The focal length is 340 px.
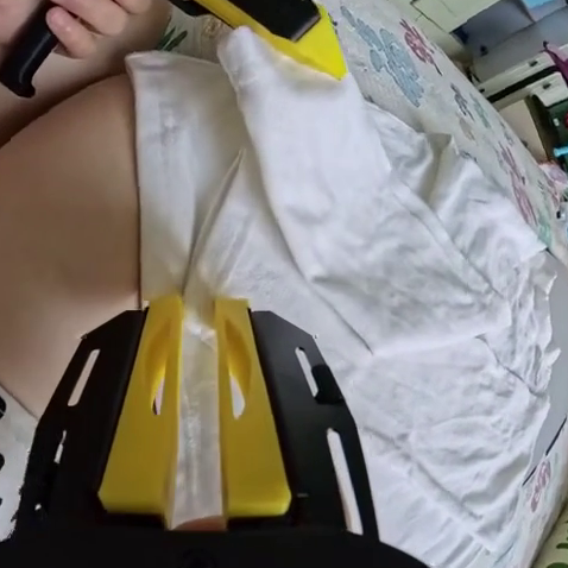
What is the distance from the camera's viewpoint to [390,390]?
12.78 inches

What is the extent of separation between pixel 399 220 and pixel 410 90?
0.318 meters

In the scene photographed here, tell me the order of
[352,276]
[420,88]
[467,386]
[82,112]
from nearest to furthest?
[82,112]
[352,276]
[467,386]
[420,88]

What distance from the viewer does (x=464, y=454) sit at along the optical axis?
40.7 centimetres

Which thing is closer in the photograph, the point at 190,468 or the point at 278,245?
the point at 190,468

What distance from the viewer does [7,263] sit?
0.153 metres

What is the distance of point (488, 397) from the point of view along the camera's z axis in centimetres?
47.0

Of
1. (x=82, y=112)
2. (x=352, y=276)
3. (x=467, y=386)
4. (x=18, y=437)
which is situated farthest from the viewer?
(x=467, y=386)

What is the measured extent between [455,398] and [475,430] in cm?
9.1

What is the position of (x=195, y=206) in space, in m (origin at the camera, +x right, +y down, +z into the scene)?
(-0.060, -0.055, 0.227)

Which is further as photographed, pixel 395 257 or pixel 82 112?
pixel 395 257

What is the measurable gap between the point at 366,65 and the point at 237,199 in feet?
1.266

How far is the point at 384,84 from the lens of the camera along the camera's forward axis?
18.51 inches

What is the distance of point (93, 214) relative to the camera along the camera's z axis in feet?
0.621

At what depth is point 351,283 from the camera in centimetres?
31.1

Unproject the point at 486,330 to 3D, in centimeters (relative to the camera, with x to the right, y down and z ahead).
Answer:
(32.1, 6.4, 48.9)

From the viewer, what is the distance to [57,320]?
17.0 centimetres

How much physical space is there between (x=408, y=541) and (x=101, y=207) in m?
0.464

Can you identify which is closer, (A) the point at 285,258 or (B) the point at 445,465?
(A) the point at 285,258

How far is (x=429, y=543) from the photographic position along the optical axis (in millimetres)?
345

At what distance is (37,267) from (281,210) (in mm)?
176

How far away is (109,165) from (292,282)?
0.528ft

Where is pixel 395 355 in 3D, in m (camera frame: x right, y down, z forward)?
(0.115, 0.070, 0.336)
